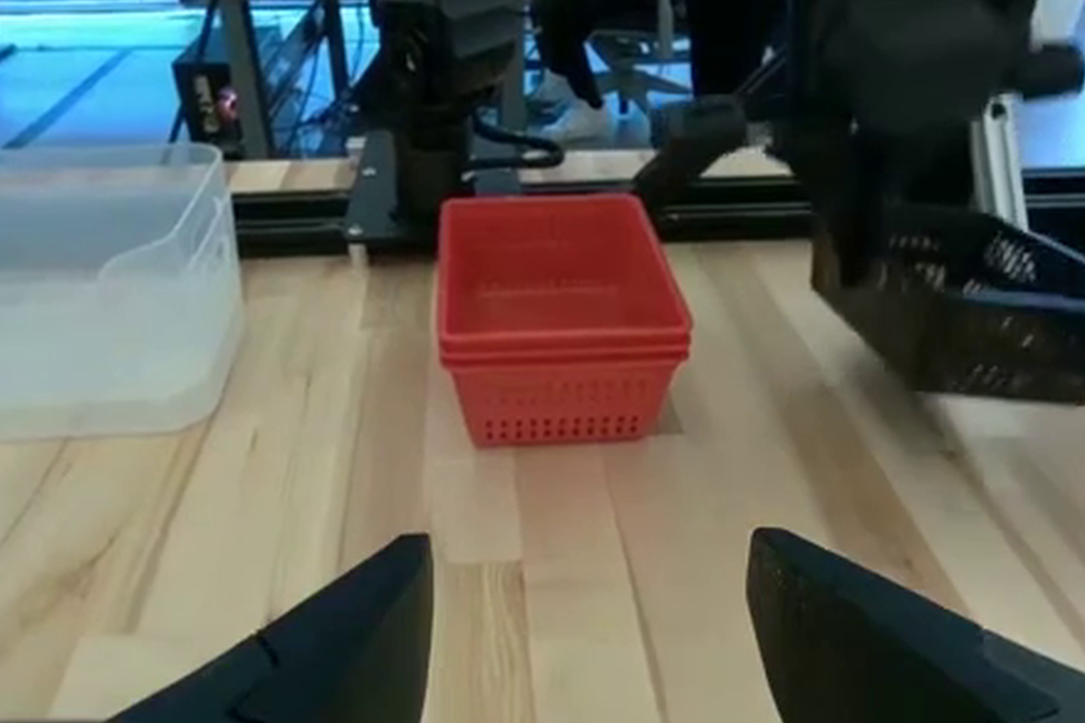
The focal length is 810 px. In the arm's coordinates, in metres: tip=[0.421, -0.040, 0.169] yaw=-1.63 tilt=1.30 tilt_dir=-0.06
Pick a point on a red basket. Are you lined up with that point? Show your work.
Red basket: pixel (561, 305)
Going straight down, the gripper lands: below the picture
Error right in the picture: about 0.015 m
Error up in the picture: about 0.361 m
Picture right, in the arm's axes = (cos(yaw), sin(yaw)) = (cos(-1.63), sin(-1.63)) = (-0.059, -0.998)
Picture up, in the arm's axes = (-sin(yaw), cos(yaw)) = (0.998, -0.059)
Move = error right * picture right + error up * picture up = 0.015 * (-0.059, -0.998) + 0.361 * (0.998, -0.059) = (0.359, -0.036) m
Goal = tip + move = (0.421, -0.040) + (0.359, -0.036) = (0.780, -0.076) m
Distance to move = sqrt(0.359^2 + (-0.036)^2) = 0.361 m
Lined up (within 0.02 m)? 0.361 >= 0.02, so no
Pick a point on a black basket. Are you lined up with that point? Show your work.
Black basket: pixel (994, 318)
Going straight down, the gripper lands: below the picture
Error right in the picture: about 0.195 m
Error up in the picture: about 0.230 m
Picture right, in the arm's axes = (cos(yaw), sin(yaw)) = (cos(-1.63), sin(-1.63)) = (-0.059, -0.998)
Picture up, in the arm's axes = (-sin(yaw), cos(yaw)) = (0.998, -0.059)
Move = error right * picture right + error up * picture up = 0.195 * (-0.059, -0.998) + 0.230 * (0.998, -0.059) = (0.218, -0.208) m
Goal = tip + move = (0.421, -0.040) + (0.218, -0.208) = (0.639, -0.248) m
Distance to move = sqrt(0.218^2 + (-0.208)^2) = 0.301 m
Lined up (within 0.02 m)? 0.301 >= 0.02, so no
